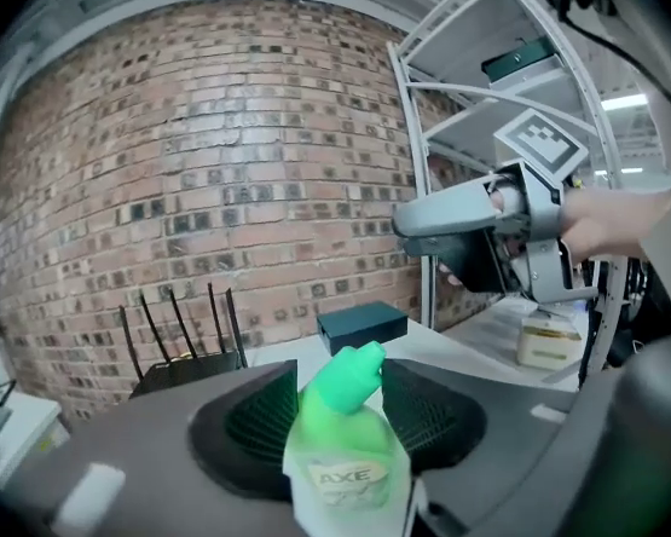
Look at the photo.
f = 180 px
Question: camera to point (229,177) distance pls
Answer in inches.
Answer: That's 17.1 in.

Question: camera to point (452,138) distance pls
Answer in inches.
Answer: That's 21.9 in.

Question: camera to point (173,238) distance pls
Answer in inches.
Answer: That's 15.7 in.

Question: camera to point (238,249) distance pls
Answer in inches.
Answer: That's 18.3 in.

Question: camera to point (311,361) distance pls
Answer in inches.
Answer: That's 17.0 in.

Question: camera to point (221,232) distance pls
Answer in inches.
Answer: That's 17.5 in.

